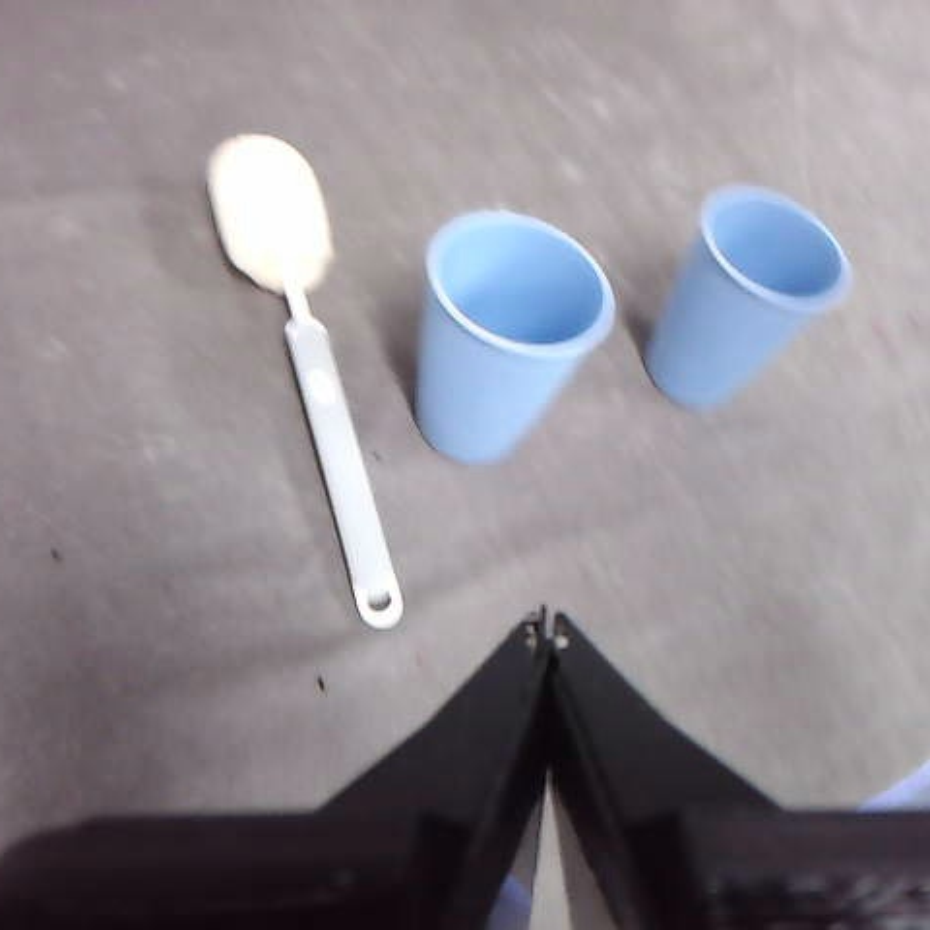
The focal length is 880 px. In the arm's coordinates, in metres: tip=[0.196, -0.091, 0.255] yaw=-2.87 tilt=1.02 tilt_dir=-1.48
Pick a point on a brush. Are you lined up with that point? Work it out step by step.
Brush: pixel (328, 429)
Going straight down, the gripper lands at: (364, 928)
Offset right in the image ~ -0.045 m
Offset up in the image ~ 0.211 m
Image right, in the arm's axes = (cos(yaw), sin(yaw)) = (cos(-2.87), sin(-2.87)) = (-0.963, -0.268)
Image up, in the arm's axes = (-sin(yaw), cos(yaw)) = (0.268, -0.963)
Move = offset right * image right + offset up * image up = -0.045 * (-0.963, -0.268) + 0.211 * (0.268, -0.963) = (0.100, -0.191) m
Target = tip + move = (0.196, -0.091) + (0.100, -0.191) = (0.296, -0.282) m
Distance to move = sqrt(0.100**2 + (-0.191)**2) = 0.216 m
Lined up (within 0.02 m)? 0.216 >= 0.02, so no
